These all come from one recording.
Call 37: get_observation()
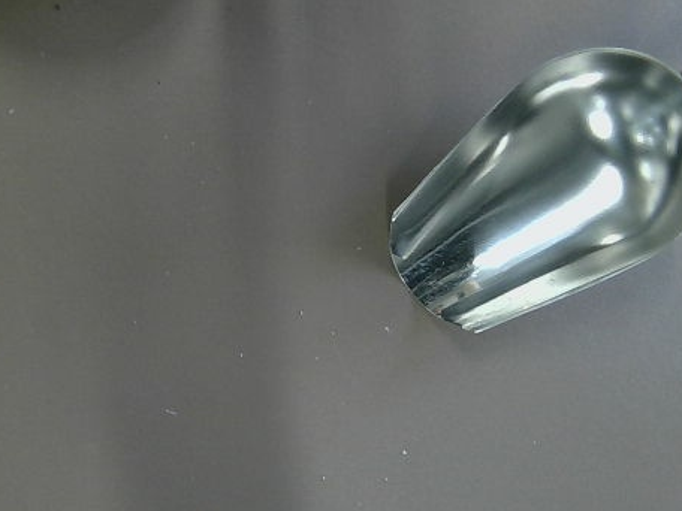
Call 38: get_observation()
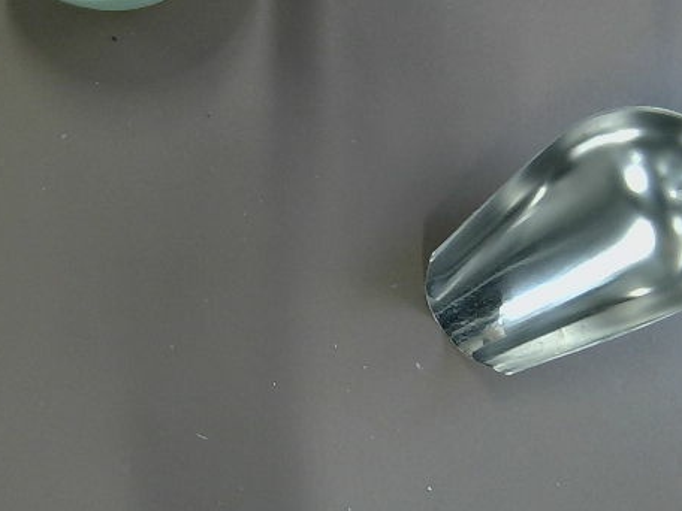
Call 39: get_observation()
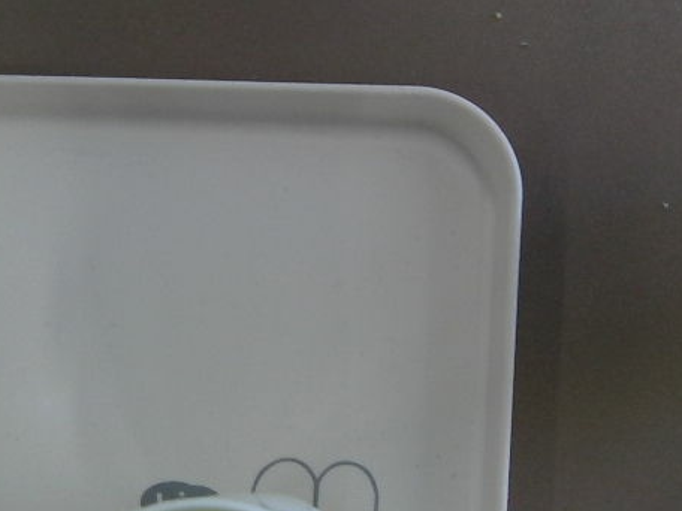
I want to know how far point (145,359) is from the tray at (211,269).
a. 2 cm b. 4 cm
b
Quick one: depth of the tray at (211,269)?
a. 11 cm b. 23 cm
b
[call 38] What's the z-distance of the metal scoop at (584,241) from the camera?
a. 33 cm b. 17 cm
a
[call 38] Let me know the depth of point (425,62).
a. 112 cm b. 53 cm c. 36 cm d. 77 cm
c
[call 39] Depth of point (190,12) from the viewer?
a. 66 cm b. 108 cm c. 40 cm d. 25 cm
d
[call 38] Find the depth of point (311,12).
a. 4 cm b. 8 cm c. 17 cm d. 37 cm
d
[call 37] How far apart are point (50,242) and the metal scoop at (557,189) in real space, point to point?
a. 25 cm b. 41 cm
a
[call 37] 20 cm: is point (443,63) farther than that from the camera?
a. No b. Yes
b
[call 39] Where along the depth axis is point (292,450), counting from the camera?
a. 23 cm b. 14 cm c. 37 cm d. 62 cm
a
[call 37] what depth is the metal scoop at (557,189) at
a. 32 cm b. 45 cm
a
